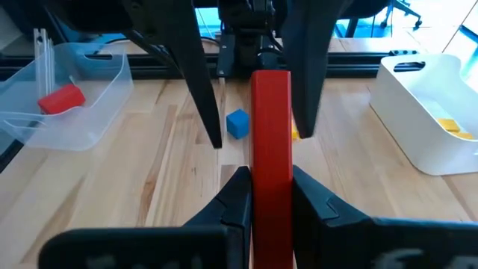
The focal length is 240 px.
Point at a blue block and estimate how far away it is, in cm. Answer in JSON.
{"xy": [237, 118], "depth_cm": 38.2}
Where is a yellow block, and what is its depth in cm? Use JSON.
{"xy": [452, 124], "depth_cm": 39.4}
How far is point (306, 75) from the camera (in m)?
0.114
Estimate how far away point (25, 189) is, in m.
0.323
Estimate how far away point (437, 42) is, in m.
2.421
